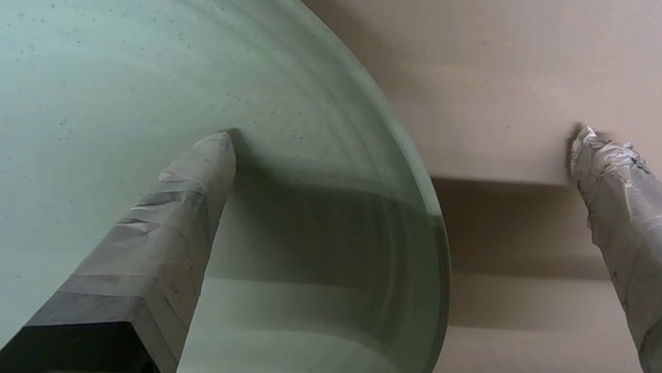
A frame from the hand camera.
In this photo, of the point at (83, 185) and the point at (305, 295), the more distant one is the point at (305, 295).
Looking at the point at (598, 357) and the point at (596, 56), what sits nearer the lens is the point at (596, 56).
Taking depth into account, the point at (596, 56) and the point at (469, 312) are 85 millimetres apart.
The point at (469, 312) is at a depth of 150 millimetres.
